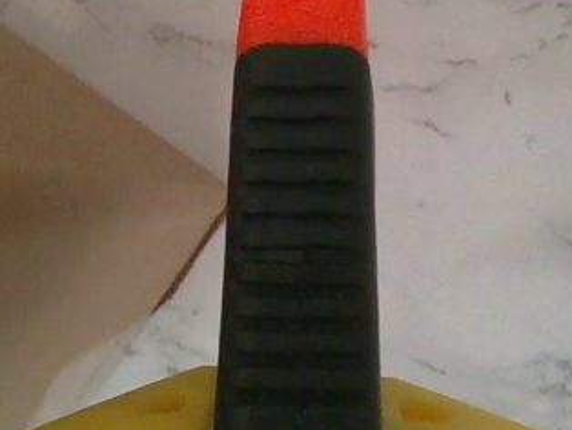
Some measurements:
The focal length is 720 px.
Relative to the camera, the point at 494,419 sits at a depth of 83 mm.
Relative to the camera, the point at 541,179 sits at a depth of 212 mm.
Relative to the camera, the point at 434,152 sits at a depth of 214 mm.
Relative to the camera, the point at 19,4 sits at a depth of 224 mm.
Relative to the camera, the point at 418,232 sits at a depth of 215 mm.
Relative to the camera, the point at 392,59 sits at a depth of 214 mm.
